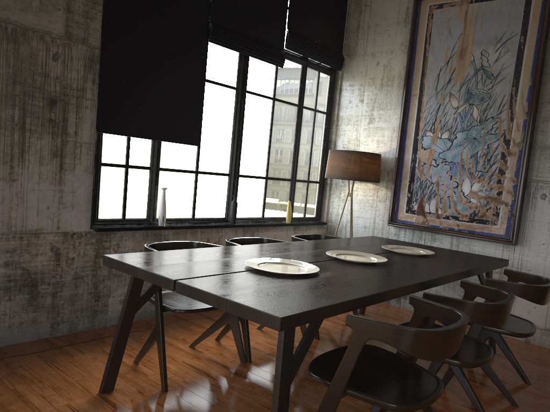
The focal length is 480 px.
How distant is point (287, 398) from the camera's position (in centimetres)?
243

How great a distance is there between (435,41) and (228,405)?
5149 mm

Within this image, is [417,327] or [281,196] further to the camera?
[281,196]

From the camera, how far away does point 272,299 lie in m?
2.51

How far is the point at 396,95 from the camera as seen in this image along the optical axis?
656 centimetres

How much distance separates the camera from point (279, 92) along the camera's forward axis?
6291 mm

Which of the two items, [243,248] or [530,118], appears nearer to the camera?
[243,248]

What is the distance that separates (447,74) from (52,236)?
16.3 ft

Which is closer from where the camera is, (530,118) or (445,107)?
(530,118)

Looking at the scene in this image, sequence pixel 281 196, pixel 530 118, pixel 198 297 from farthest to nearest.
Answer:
1. pixel 281 196
2. pixel 530 118
3. pixel 198 297

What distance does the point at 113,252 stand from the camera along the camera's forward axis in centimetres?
467

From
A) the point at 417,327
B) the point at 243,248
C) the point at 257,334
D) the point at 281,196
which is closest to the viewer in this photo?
the point at 417,327

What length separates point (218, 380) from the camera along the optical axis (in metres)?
3.77

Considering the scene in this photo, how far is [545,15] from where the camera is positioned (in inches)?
207

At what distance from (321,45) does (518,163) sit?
3034mm

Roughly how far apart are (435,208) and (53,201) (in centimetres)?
448

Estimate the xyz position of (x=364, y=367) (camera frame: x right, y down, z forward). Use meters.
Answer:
(0.52, 0.85, 2.76)

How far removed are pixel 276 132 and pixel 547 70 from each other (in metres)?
3.24

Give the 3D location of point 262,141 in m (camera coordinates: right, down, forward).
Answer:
(-0.16, -1.03, 6.18)

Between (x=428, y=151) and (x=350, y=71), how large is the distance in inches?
70.5

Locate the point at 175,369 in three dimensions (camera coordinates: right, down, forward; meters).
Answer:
(-0.81, 1.21, 3.89)

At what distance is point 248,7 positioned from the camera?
5.57 meters

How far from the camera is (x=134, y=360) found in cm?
394
